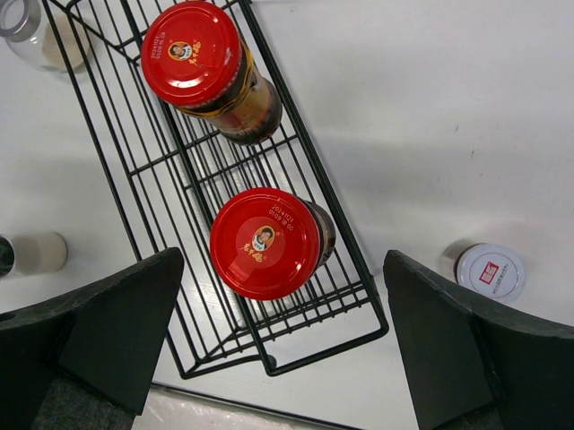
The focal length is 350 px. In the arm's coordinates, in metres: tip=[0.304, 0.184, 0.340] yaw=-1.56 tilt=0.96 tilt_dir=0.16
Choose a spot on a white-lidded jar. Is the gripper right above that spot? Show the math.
White-lidded jar: pixel (489, 269)
Going straight down, the gripper lands at: (304, 252)
Error right in the picture ≈ 0.151 m
Error up in the picture ≈ -0.023 m
Picture right, in the arm's axes = (cos(yaw), sin(yaw)) = (cos(-1.56), sin(-1.56)) = (0.011, -1.000)
Picture up, in the arm's axes = (-sin(yaw), cos(yaw)) = (1.000, 0.011)
Move = error right × picture right + error up × picture up = 0.151 × (0.011, -1.000) + (-0.023) × (1.000, 0.011) = (-0.021, -0.151) m
Goal = tip + move = (0.304, 0.184) + (-0.021, -0.151) = (0.283, 0.033) m
Distance to move = √((-0.021)² + (-0.151)²) = 0.152 m
Lined up (within 0.02 m)? 0.152 ≥ 0.02, so no
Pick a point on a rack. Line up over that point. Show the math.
Rack: pixel (172, 170)
Going straight down, the gripper lands at: (304, 252)
Error right in the picture ≈ -0.247 m
Error up in the picture ≈ 0.107 m
Picture right, in the arm's axes = (cos(yaw), sin(yaw)) = (cos(-1.56), sin(-1.56)) = (0.011, -1.000)
Picture up, in the arm's axes = (-sin(yaw), cos(yaw)) = (1.000, 0.011)
Move = error right × picture right + error up × picture up = -0.247 × (0.011, -1.000) + 0.107 × (1.000, 0.011) = (0.104, 0.248) m
Goal = tip + move = (0.304, 0.184) + (0.104, 0.248) = (0.408, 0.432) m
Distance to move = √(0.104² + 0.248²) = 0.269 m
Lined up to begin with (within 0.02 m)? 0.269 ≥ 0.02, so no
